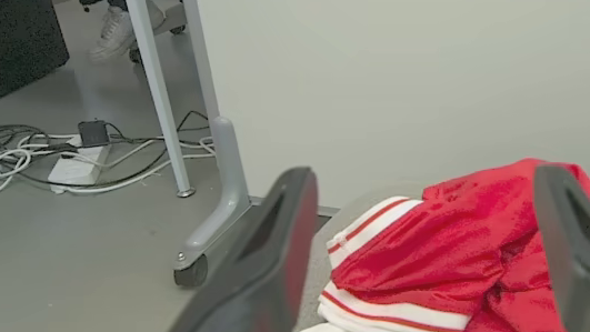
Operator: Tell me the distance between the camera and point (565, 248). No need to be exact. Reply in plain English.
Robot: The camera sees point (565, 248) at a depth of 8 cm.
Operator: Could you work out the distance between point (461, 325) and point (565, 248)? No need to be exact. Reply in plain English.
Robot: Point (461, 325) and point (565, 248) are 25 cm apart.
Operator: Is the distance from the camera to point (211, 92) smaller than the distance from the camera to point (405, 324)?
Robot: No
Operator: Compare the depth of point (106, 232) and point (507, 248); which is closer to the camera? Reply in plain English.
Robot: Checking point (106, 232) against point (507, 248), the one with less depth is point (507, 248).
Operator: In this picture, how far from the camera is point (461, 325)? No need to be exact. Reply in plain English.
Robot: From the lens, point (461, 325) is about 31 cm away.
Operator: how far apart point (106, 232) and point (382, 48)
No need to be exact. Reply in plain English.
Robot: As the crow flies, point (106, 232) to point (382, 48) is 74 cm.
Operator: Work out how far point (382, 48) is from the camera's viewpoint. No need to be exact. Reply in plain English.
Robot: The distance between the camera and point (382, 48) comes out to 82 cm.
Operator: Distance between point (211, 92) and point (507, 248) please
No need to be exact. Reply in plain English.
Robot: The actual distance between point (211, 92) and point (507, 248) is close to 77 cm.
